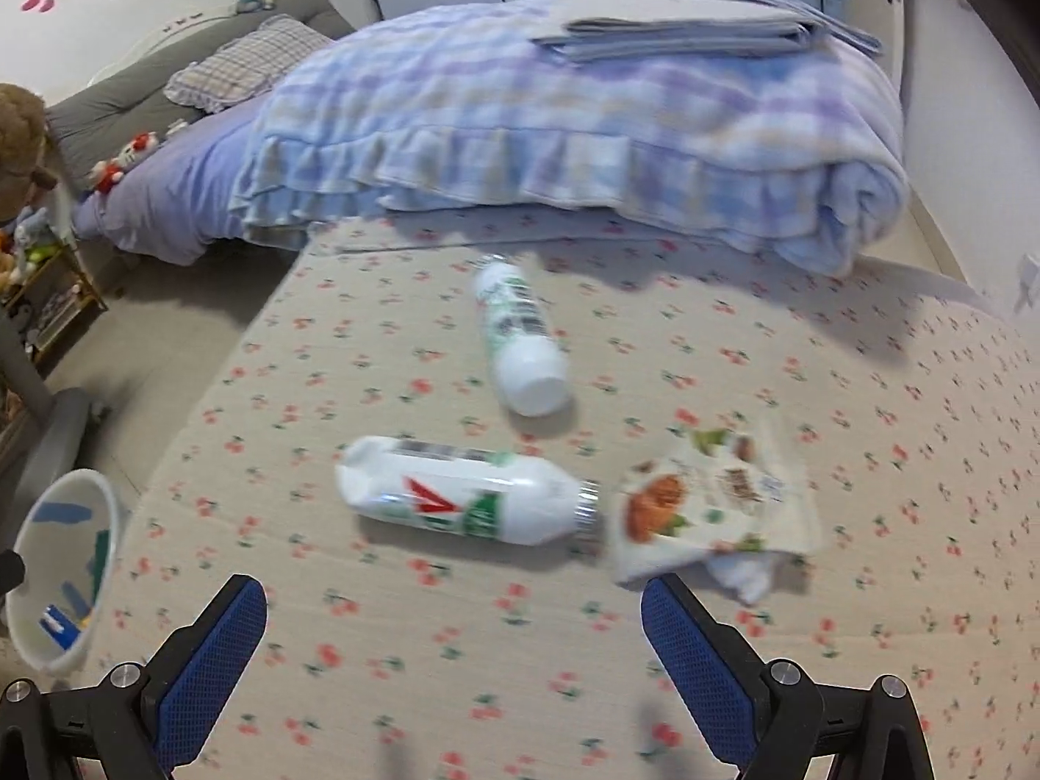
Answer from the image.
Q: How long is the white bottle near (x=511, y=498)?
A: 0.119 m
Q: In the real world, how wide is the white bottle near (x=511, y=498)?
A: 0.036 m
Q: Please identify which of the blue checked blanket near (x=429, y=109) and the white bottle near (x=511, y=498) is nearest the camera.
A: the white bottle
